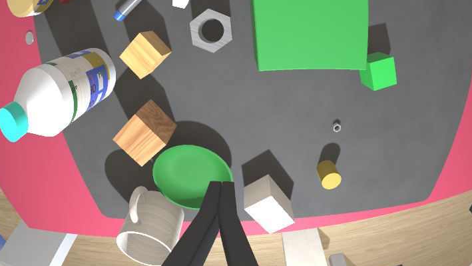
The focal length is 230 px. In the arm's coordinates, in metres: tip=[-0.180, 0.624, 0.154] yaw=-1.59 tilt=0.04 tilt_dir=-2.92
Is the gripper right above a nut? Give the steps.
Nut: at (199, 35)
Spot straight below the gripper: (234, 90)
Offset right in the image ≈ -0.034 m
Offset up in the image ≈ 0.063 m
Image right, in the arm's axes = (cos(yaw), sin(yaw)) = (cos(-1.59), sin(-1.59)) = (-0.019, -1.000)
Image up, in the arm's axes = (-sin(yaw), cos(yaw)) = (1.000, -0.019)
Move = offset right * image right + offset up * image up = -0.034 * (-0.019, -1.000) + 0.063 * (1.000, -0.019) = (0.064, 0.033) m
Goal = tip + move = (-0.180, 0.624) + (0.064, 0.033) = (-0.116, 0.657) m
Distance to move = sqrt(0.064^2 + 0.033^2) = 0.072 m
Lined up (within 0.02 m)? 0.072 >= 0.02, so no
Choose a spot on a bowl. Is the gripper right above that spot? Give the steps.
Bowl: at (188, 174)
Spot straight below the gripper: (234, 90)
Offset right in the image ≈ -0.063 m
Offset up in the image ≈ -0.113 m
Image right, in the arm's axes = (cos(yaw), sin(yaw)) = (cos(-1.59), sin(-1.59)) = (-0.019, -1.000)
Image up, in the arm's axes = (-sin(yaw), cos(yaw)) = (1.000, -0.019)
Move = offset right * image right + offset up * image up = -0.063 * (-0.019, -1.000) + (-0.113) * (1.000, -0.019) = (-0.112, 0.065) m
Goal = tip + move = (-0.180, 0.624) + (-0.112, 0.065) = (-0.292, 0.689) m
Distance to move = sqrt((-0.112)^2 + 0.065^2) = 0.129 m
Lined up (within 0.02 m)? 0.129 >= 0.02, so no
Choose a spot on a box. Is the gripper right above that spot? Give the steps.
Box: at (309, 31)
Spot straight below the gripper: (234, 90)
Offset right in the image ≈ 0.055 m
Offset up in the image ≈ 0.071 m
Image right, in the arm's axes = (cos(yaw), sin(yaw)) = (cos(-1.59), sin(-1.59)) = (-0.019, -1.000)
Image up, in the arm's axes = (-sin(yaw), cos(yaw)) = (1.000, -0.019)
Move = offset right * image right + offset up * image up = 0.055 * (-0.019, -1.000) + 0.071 * (1.000, -0.019) = (0.070, -0.056) m
Goal = tip + move = (-0.180, 0.624) + (0.070, -0.056) = (-0.110, 0.568) m
Distance to move = sqrt(0.070^2 + (-0.056)^2) = 0.090 m
Lined up (within 0.02 m)? 0.090 >= 0.02, so no
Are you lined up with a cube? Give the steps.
Cube: at (145, 53)
Spot straight below the gripper: (234, 90)
Offset right in the image ≈ -0.085 m
Offset up in the image ≈ 0.050 m
Image right, in the arm's axes = (cos(yaw), sin(yaw)) = (cos(-1.59), sin(-1.59)) = (-0.019, -1.000)
Image up, in the arm's axes = (-sin(yaw), cos(yaw)) = (1.000, -0.019)
Move = offset right * image right + offset up * image up = -0.085 * (-0.019, -1.000) + 0.050 * (1.000, -0.019) = (0.052, 0.084) m
Goal = tip + move = (-0.180, 0.624) + (0.052, 0.084) = (-0.128, 0.708) m
Distance to move = sqrt(0.052^2 + 0.084^2) = 0.099 m
Lined up (within 0.02 m)? 0.099 >= 0.02, so no
